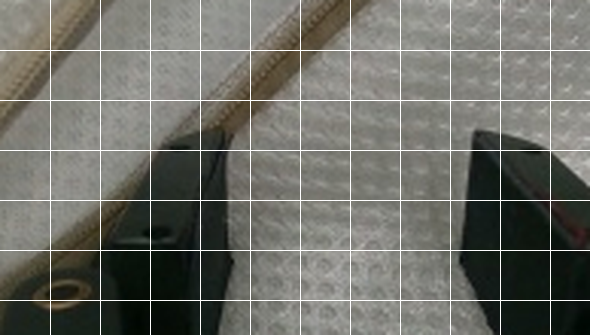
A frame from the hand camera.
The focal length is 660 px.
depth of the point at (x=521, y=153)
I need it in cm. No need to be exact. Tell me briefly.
Roughly 9 cm.
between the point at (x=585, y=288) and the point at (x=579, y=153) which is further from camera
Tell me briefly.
I'd go with the point at (x=579, y=153).
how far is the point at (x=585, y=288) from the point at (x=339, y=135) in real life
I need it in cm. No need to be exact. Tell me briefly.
4 cm
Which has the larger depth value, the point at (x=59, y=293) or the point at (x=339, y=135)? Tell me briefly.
Farther: the point at (x=339, y=135)
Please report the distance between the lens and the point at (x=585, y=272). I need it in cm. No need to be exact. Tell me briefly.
The depth is 7 cm.
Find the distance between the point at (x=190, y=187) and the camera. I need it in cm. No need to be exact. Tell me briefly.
It's about 8 cm away.
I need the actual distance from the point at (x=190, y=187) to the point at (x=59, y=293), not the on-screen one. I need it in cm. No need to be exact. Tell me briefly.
Just about 2 cm.
